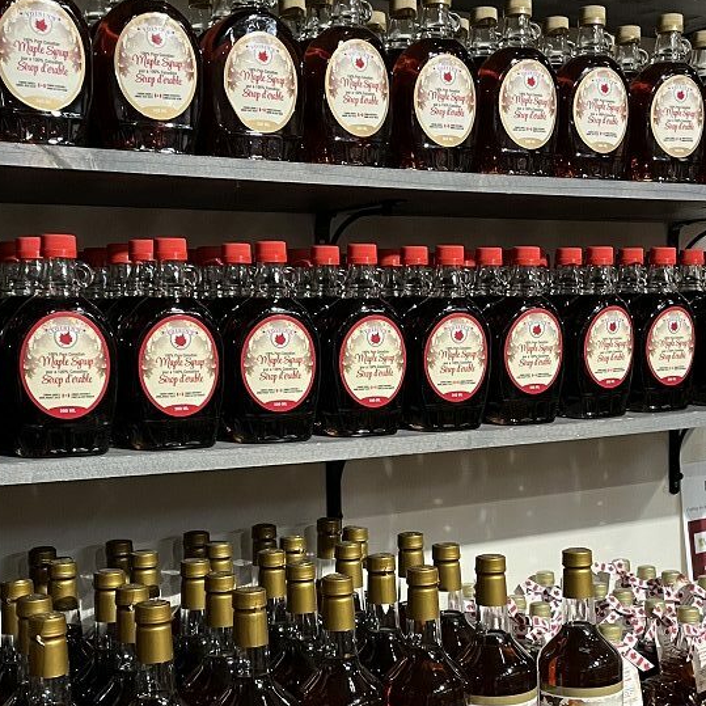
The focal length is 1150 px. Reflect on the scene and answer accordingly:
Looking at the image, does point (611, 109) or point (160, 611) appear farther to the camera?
point (611, 109)

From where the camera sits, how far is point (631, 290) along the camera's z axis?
1872 mm

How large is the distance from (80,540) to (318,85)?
757 millimetres

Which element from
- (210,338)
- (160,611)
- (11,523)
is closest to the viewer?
(160,611)

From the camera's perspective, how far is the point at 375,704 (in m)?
1.33

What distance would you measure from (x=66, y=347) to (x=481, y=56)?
0.85 meters

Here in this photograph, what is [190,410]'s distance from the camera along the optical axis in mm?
1399

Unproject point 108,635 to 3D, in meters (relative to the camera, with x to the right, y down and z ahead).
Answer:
(-0.30, 0.35, 1.40)

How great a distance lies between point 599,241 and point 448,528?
63cm

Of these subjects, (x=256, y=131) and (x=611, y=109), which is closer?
(x=256, y=131)

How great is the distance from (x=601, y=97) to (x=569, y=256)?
27cm

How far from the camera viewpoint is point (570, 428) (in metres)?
1.70

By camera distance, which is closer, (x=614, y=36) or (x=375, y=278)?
(x=375, y=278)

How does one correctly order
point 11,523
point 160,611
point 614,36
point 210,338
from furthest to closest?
point 614,36 → point 11,523 → point 210,338 → point 160,611

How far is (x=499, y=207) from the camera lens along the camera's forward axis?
75.3 inches

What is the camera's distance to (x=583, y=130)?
1.79 m

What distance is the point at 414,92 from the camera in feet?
5.29

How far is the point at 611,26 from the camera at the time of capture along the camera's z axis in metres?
2.21

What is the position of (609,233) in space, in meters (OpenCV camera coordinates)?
(0.50, -0.23, 2.24)

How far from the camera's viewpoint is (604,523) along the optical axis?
2302 millimetres

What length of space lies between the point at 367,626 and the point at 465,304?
47 cm

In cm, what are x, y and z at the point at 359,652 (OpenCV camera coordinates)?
(1, 41, 155)

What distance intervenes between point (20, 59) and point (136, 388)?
401 mm
